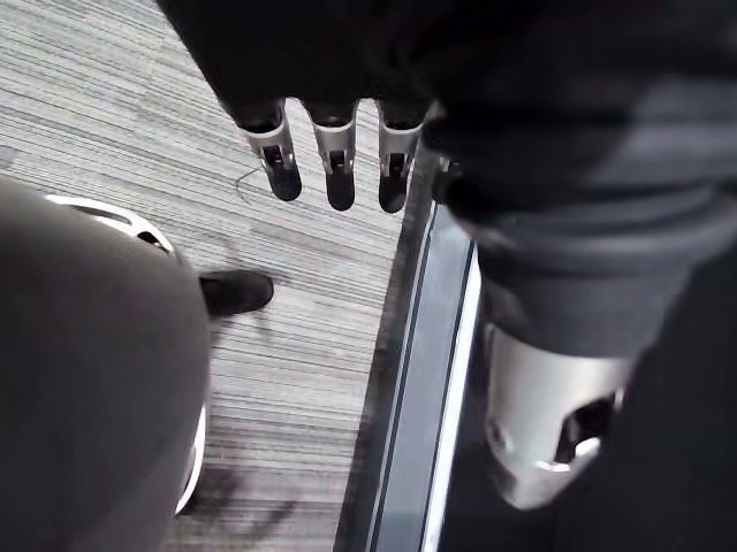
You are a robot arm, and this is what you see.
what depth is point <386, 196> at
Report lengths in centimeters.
18.7 centimeters
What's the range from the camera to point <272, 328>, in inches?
21.8 inches
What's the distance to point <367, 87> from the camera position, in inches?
3.2 inches
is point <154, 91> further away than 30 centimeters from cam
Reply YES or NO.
YES
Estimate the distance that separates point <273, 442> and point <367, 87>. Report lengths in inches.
22.2 inches
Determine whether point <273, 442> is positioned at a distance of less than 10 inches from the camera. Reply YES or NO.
NO
